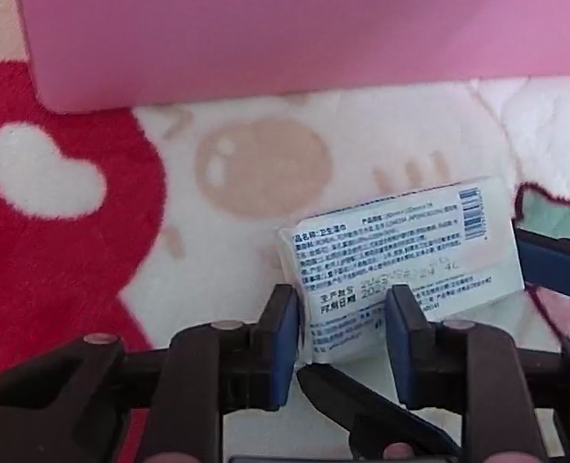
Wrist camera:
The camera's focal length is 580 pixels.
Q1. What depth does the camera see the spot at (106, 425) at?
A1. 8.4 centimeters

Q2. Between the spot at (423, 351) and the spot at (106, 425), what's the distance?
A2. 6.1 centimeters

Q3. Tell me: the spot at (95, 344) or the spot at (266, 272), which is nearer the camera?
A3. The spot at (95, 344)

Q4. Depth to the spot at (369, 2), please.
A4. 15.9 centimeters

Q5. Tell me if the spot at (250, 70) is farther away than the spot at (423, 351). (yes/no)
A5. Yes

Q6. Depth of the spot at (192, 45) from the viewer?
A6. 16.1 centimeters

